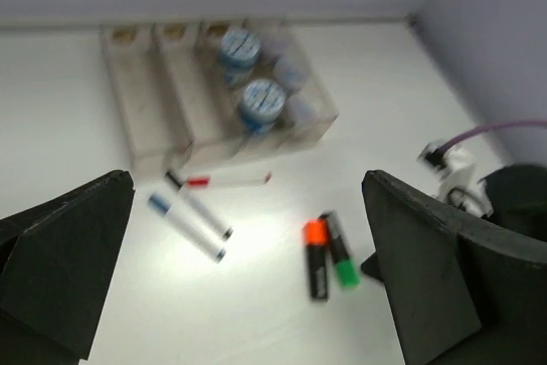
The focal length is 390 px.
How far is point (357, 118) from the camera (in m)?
0.713
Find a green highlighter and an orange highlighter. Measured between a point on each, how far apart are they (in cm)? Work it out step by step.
Green highlighter: at (344, 268), depth ≈ 53.0 cm
Orange highlighter: at (315, 233), depth ≈ 54.7 cm
Difference in the image plane ≈ 5.7 cm
Depth difference = 54.7 − 53.0 = 1.7 cm
Straight-line distance = √(difference in the image plane² + depth difference²) = √(5.7² + 1.7²) = 5.9 cm
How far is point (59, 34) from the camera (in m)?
0.628
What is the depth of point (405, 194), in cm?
11.3
